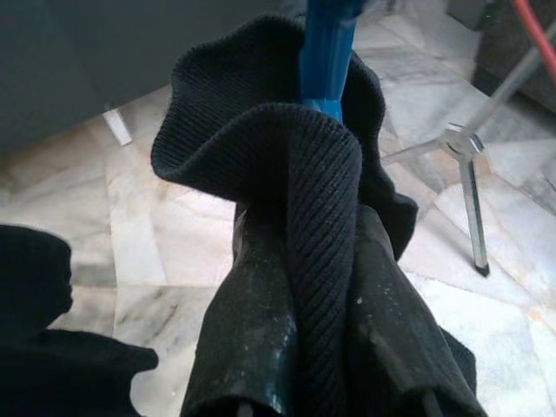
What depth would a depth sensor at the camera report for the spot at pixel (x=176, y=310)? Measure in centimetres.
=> 83.5
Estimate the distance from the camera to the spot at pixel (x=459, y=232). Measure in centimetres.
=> 93.8
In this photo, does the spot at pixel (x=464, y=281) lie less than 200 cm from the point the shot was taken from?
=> yes
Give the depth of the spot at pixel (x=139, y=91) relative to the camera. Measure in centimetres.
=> 88.1
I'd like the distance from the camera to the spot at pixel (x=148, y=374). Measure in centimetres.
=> 76.4
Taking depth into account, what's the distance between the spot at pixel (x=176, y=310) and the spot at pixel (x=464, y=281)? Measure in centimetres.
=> 71.5
